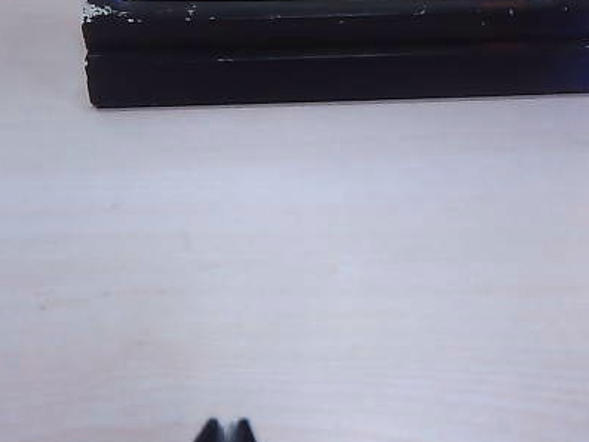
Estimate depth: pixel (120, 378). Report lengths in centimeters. 24.1 centimeters
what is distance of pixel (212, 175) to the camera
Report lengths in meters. 0.326 meters
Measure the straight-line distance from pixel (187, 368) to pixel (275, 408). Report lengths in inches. 1.4 inches
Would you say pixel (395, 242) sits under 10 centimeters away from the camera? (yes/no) no
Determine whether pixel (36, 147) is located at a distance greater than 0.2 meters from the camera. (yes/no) yes
